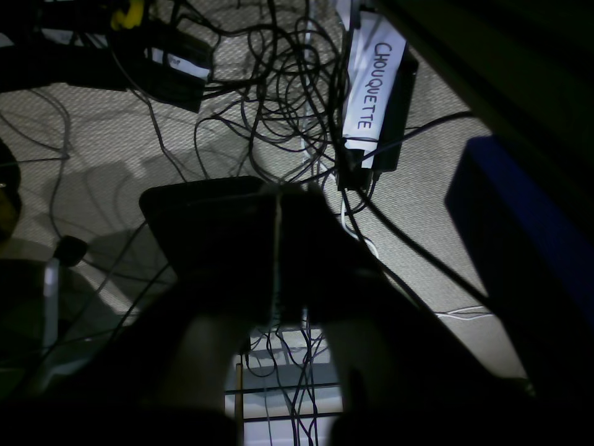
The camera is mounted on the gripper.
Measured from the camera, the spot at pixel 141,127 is 67.5 cm away.
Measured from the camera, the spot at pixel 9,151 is 69.1 cm away.
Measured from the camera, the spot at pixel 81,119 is 66.0 cm away.
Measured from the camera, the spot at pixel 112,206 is 78.3 cm away.
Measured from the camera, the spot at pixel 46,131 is 66.9 cm away.
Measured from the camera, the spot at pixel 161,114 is 66.1 cm away.
